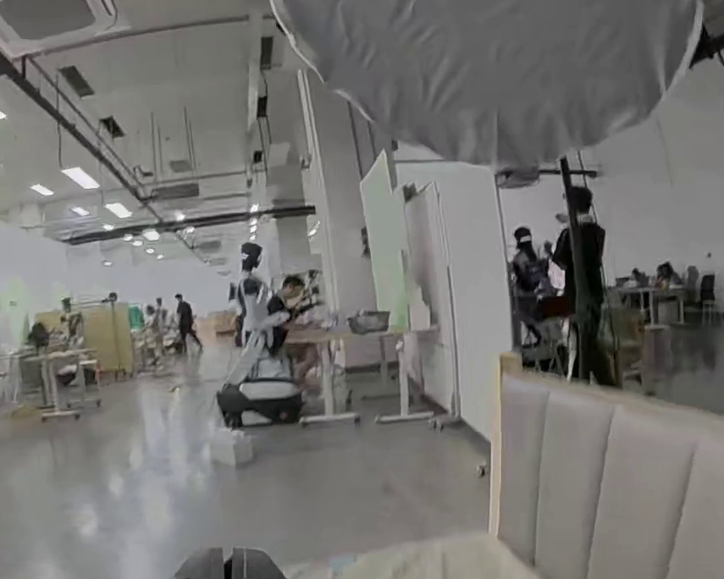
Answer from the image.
<question>Tell me how far it is between pixel [17, 10] and pixel [12, 210]. (Unit: centimeters)</question>
<answer>499 centimetres</answer>
<question>Find the distance between pixel [349, 471] and the camera. (Unit: centimeters)</question>
<answer>274 centimetres</answer>
<question>What's the camera depth reading for pixel [454, 355], in centimeters?</question>
<answer>352 centimetres</answer>
<question>How much distance separates the camera from pixel [17, 10], in centimeters?</question>
<answer>239 centimetres</answer>
<question>From where this photo was taken, how far away is pixel [116, 477], in centimeters?</question>
<answer>274 centimetres</answer>
<question>Find the distance between pixel [35, 306] and the camera. (Unit: centimeters)</question>
<answer>615 centimetres</answer>
<question>How much larger is the depth of pixel [12, 210] than that of pixel [62, 533], in centimeters?</question>
<answer>430 centimetres</answer>
